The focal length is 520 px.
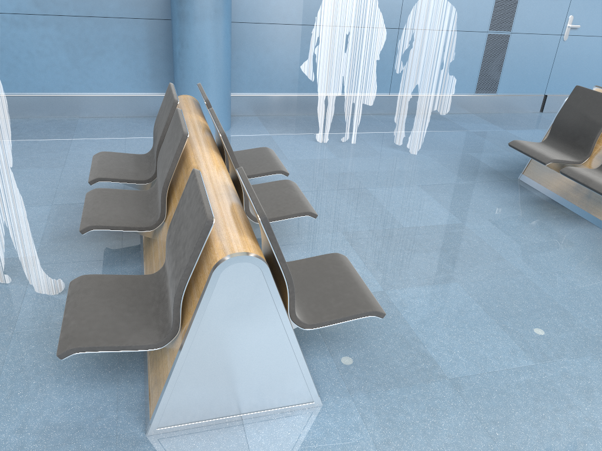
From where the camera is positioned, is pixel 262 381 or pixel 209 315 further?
pixel 262 381

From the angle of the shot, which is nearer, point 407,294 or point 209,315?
point 209,315

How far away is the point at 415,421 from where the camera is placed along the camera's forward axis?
221 centimetres

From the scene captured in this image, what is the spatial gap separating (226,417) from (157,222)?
1.13 m

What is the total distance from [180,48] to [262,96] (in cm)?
127

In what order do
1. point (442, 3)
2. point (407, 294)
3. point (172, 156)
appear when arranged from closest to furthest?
point (172, 156) < point (407, 294) < point (442, 3)

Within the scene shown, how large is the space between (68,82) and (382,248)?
13.1ft

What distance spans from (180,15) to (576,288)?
162 inches

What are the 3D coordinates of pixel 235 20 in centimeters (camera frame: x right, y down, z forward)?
(-72, -224, 570)

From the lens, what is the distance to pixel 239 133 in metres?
5.59

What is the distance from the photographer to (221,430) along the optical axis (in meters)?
2.10

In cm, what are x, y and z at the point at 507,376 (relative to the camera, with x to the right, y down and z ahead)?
(99, 72, 249)

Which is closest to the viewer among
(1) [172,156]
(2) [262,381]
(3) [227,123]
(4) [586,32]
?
(2) [262,381]

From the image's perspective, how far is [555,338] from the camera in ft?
9.12

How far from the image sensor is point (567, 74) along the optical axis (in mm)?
7210

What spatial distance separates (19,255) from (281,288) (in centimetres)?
153

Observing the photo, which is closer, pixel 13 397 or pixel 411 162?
pixel 13 397

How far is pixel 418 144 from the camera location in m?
5.28

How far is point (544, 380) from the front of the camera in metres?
2.49

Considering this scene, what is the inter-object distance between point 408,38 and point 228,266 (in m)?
3.87

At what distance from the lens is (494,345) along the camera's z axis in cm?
269

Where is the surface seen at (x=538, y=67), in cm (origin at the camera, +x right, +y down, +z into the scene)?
(320, -213, 703)

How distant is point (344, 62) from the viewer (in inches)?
202
